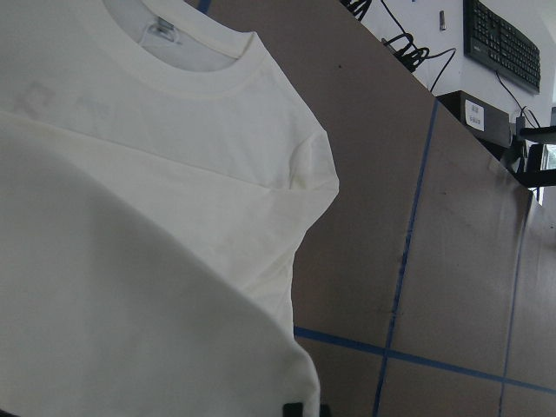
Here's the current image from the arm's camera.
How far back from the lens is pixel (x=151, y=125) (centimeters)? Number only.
30.6

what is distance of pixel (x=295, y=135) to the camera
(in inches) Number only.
15.9

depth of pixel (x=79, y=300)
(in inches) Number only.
8.6

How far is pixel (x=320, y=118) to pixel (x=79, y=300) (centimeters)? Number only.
29.7

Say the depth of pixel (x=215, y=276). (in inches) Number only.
8.9

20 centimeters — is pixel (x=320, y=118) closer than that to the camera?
no

